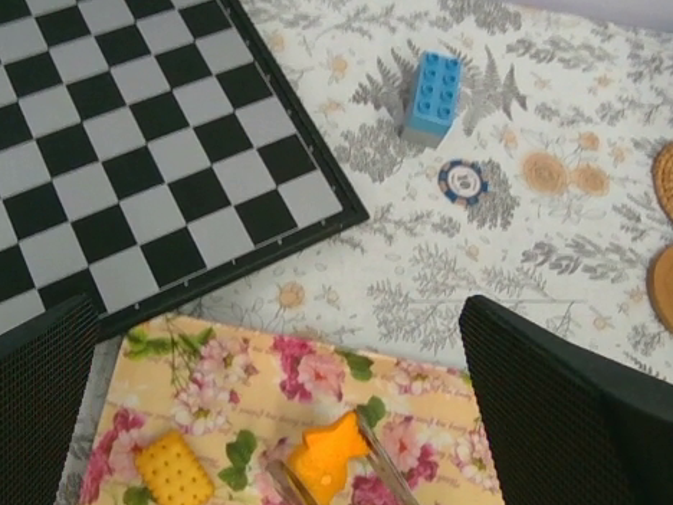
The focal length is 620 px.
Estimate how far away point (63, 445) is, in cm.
12.6
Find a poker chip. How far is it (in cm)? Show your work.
Pixel: (462, 180)
Endpoints: (437, 183), (488, 183)
Apparent size = 488 - 437 = 51 px
Physical size ≈ 4.2 cm
Depth = focal length * physical size / apparent size = 620 * 4.2 / 51 = 51.1 cm
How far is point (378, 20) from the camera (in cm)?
55.2
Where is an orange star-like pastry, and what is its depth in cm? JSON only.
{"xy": [342, 455], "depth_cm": 34.1}
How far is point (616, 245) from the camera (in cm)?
49.0
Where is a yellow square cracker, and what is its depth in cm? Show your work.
Pixel: (174, 475)
Endpoints: (150, 492), (198, 460)
Apparent size = sqrt((198 - 150)^2 + (492 - 460)^2) = 58 px
Physical size ≈ 3.3 cm
Depth = focal length * physical size / apparent size = 620 * 3.3 / 58 = 35.3 cm
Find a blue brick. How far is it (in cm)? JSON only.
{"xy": [433, 97], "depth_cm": 47.8}
